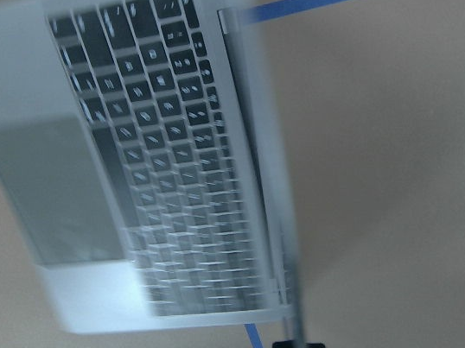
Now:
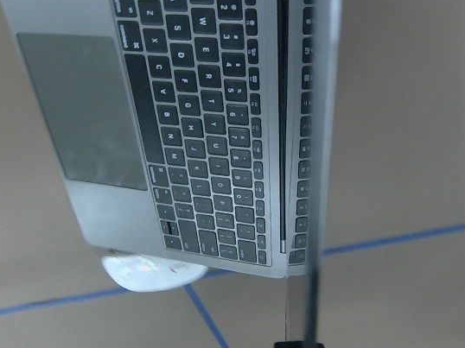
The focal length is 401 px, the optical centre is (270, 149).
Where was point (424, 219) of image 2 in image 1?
out of view
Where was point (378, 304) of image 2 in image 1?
out of view
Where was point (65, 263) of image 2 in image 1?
out of view
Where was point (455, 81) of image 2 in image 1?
out of view
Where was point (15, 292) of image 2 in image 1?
out of view
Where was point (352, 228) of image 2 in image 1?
out of view
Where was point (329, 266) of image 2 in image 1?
out of view
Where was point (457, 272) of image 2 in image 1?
out of view
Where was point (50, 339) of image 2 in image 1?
out of view
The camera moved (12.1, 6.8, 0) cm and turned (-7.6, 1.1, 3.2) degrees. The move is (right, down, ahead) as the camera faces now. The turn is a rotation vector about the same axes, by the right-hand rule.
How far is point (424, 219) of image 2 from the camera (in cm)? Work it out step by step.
Same point in image 1: out of view, so can't triangulate
Depth ≈ 41.5 cm
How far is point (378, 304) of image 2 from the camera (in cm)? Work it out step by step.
Same point in image 1: out of view, so can't triangulate
Depth ≈ 49.1 cm
